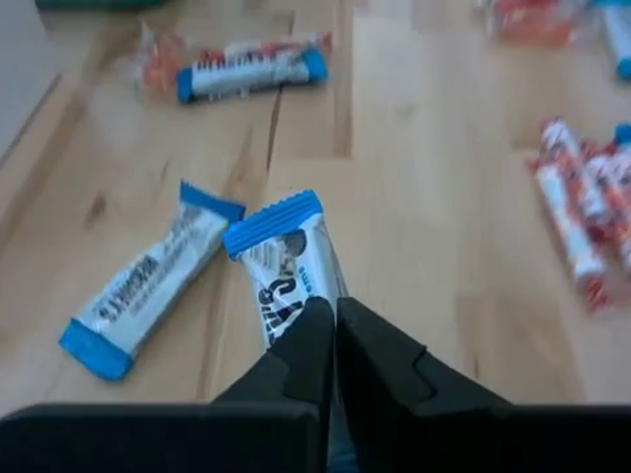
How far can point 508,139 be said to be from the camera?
0.789 ft

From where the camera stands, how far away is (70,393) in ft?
0.512

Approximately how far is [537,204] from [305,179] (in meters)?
0.115

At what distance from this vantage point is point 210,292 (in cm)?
18.2

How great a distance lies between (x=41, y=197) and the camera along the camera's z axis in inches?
8.43

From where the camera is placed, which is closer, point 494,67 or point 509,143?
point 509,143

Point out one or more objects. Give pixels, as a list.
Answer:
- blue-and-white bar (289,267)

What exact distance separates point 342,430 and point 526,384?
0.330 feet

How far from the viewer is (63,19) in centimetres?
32.1

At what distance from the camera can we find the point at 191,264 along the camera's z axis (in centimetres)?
17.7

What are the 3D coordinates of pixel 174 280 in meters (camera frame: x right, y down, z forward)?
(-0.058, 0.018, 0.173)

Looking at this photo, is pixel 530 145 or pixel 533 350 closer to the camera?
pixel 533 350

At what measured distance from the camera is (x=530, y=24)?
11.92 inches

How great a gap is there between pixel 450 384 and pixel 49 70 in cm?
30.6

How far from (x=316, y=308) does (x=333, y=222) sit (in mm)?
112

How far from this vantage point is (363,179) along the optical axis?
22.2cm

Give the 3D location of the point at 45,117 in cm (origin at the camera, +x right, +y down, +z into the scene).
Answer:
(-16.6, -7.3, 25.2)

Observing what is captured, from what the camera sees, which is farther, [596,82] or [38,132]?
[596,82]
